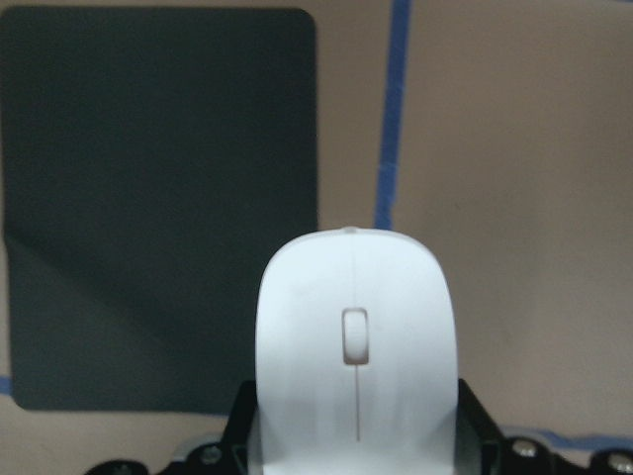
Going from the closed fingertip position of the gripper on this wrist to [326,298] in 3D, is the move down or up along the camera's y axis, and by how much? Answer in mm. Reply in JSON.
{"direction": "up", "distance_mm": 40}

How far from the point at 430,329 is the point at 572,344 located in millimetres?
166

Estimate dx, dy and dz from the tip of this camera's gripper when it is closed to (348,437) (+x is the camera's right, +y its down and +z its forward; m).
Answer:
(-0.003, 0.000, -0.027)

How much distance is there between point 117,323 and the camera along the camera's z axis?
0.246 metres

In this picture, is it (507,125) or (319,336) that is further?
(507,125)

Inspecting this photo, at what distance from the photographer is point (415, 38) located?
0.795ft

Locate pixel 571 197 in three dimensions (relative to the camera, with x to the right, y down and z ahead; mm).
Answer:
(137, -22, 249)

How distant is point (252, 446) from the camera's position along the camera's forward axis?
0.415 feet

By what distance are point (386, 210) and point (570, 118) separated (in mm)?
111

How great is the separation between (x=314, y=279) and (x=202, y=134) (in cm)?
14.1

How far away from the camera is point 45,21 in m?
0.237

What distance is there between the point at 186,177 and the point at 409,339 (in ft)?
0.517

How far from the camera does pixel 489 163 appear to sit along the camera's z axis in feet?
0.811

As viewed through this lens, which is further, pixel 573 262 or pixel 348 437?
pixel 573 262

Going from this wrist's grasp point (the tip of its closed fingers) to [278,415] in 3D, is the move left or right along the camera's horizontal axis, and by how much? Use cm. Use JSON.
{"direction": "left", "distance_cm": 2.3}

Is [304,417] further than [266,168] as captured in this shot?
No

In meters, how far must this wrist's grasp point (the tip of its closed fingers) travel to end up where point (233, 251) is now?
0.113

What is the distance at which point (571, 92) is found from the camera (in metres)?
0.246

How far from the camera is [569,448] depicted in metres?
0.257

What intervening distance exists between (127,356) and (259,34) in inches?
7.28

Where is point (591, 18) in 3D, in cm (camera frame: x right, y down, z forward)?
(14.6, -11.7, 24.4)

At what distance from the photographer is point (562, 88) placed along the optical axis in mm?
246

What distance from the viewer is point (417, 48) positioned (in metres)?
0.243

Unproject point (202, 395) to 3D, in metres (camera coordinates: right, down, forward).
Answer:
(-0.063, 0.086, 0.250)
